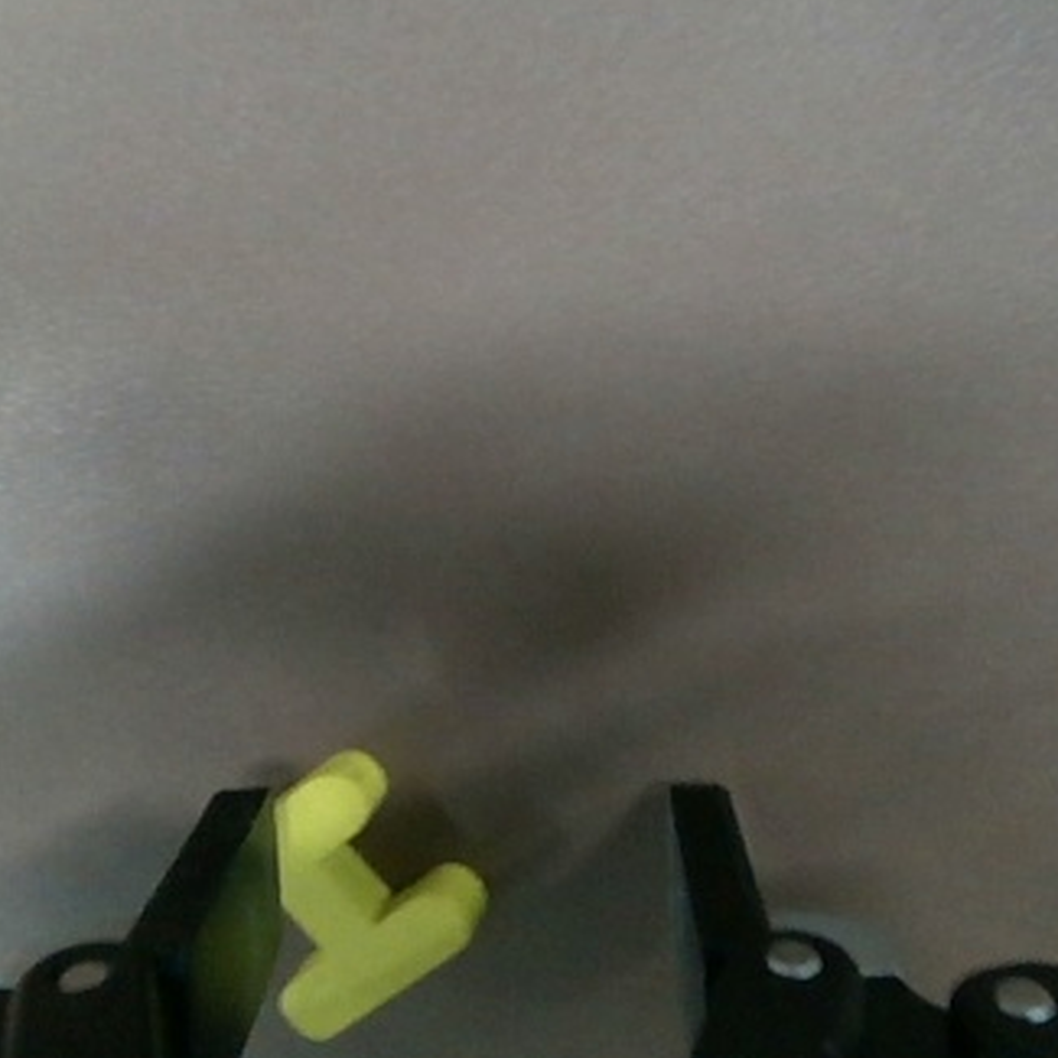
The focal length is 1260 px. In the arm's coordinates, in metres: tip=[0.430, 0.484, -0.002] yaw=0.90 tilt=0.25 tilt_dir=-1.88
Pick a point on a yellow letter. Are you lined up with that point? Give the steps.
Yellow letter: at (353, 893)
Going straight down, the gripper lands at: (478, 827)
Error right in the picture: about -0.014 m
Error up in the picture: about -0.005 m
Picture right, in the arm's axes = (cos(yaw), sin(yaw)) = (cos(0.90), sin(0.90)) = (0.622, 0.783)
Picture up, in the arm's axes = (-sin(yaw), cos(yaw)) = (-0.783, 0.622)
Move = error right * picture right + error up * picture up = -0.014 * (0.622, 0.783) + (-0.005) * (-0.783, 0.622) = (-0.005, -0.014) m
Goal = tip + move = (0.430, 0.484) + (-0.005, -0.014) = (0.425, 0.470) m
Distance to move = sqrt((-0.005)^2 + (-0.014)^2) = 0.015 m
Lined up (within 0.02 m)? 0.015 < 0.02, so yes
